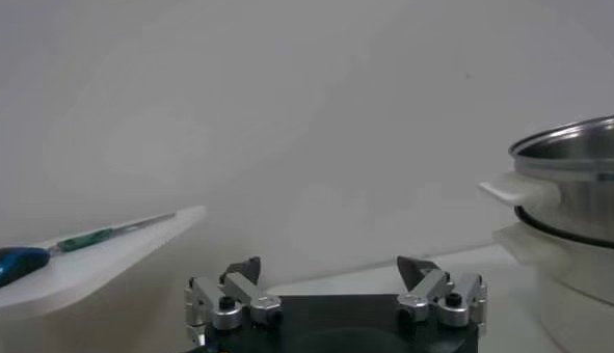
If I drew a straight line from pixel x=260, y=179 to pixel x=132, y=296, how long would it be (centimeters)? around 39.8 cm
Who's closer to the camera, pixel x=115, y=261 or pixel x=75, y=243? pixel x=115, y=261
Please tell me the depth of pixel x=196, y=83 as seen from the camera. Give it in centimeters. around 63.9 cm
